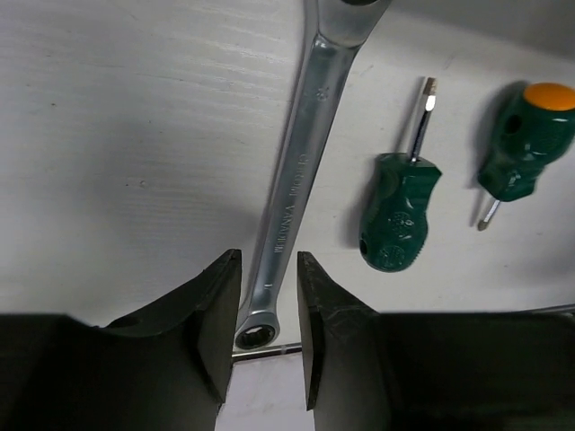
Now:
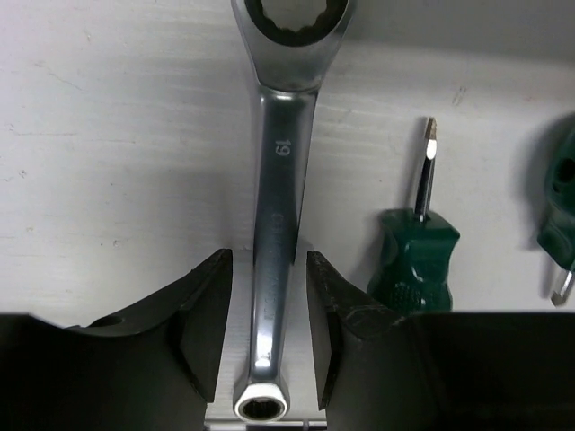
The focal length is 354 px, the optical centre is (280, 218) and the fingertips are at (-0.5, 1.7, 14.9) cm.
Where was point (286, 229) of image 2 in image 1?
[308, 168]
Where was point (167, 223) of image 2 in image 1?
[197, 162]
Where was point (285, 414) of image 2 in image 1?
[274, 339]
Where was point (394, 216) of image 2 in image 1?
[391, 158]
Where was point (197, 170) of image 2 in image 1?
[234, 110]
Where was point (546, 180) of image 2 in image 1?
[493, 132]
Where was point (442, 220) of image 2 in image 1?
[427, 161]
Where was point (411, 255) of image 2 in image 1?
[406, 188]
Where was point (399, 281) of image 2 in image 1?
[395, 209]
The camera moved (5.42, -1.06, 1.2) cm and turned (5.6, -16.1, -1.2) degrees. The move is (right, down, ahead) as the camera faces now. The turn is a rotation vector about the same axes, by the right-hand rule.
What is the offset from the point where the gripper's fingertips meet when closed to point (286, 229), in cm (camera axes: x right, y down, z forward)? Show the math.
In image 1: (308, 168)
Lens distortion: small
With the camera's turn undone = (308, 168) rotated by (-5.6, 16.1, 1.2) degrees = (413, 203)
Shift in x = 413 - 286 = 127 px
Pixels from centre = 413 - 280 = 133 px
Depth = (focal length * move right - pixels from centre * move ahead) / shift = (354 * 5.42 - 133 * 1.2) / 127 = (1918.68 - 159.6) / 127 = 1759.08 / 127 = 13.9 cm
Right of the camera = (x - centre x) * depth / focal length = (286 - 280) * 13.9 / 354 = 0.2 cm
Down from the camera = (y - centre y) * depth / focal length = (229 - 218) * 13.9 / 354 = 0.4 cm
Offset = (right, down, depth) - fingertips = (0.2, 0.4, 13.9) - (-0.5, 1.7, 14.9) = (0.7, -1.3, -1.0) cm
If I closed now, would that point be between the fingertips? maybe
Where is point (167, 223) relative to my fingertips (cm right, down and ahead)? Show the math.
In image 1: (197, 162)
Lens distortion: small
With the camera's turn undone = (197, 162) rotated by (-5.6, 16.1, 1.2) degrees = (299, 198)
Shift in x = 299 - 167 = 132 px
Pixels from centre = 299 - 280 = 19 px
Depth = (focal length * move right - pixels from centre * move ahead) / shift = (354 * 5.42 - 19 * 1.2) / 132 = (1918.68 - 22.8) / 132 = 1895.88 / 132 = 14.4 cm
Right of the camera = (x - centre x) * depth / focal length = (167 - 280) * 14.4 / 354 = -4.6 cm
Down from the camera = (y - centre y) * depth / focal length = (223 - 218) * 14.4 / 354 = 0.2 cm
Offset = (right, down, depth) - fingertips = (-4.6, 0.2, 14.4) - (-0.5, 1.7, 14.9) = (-4.1, -1.5, -0.5) cm
If I closed now, would that point be between the fingertips? maybe
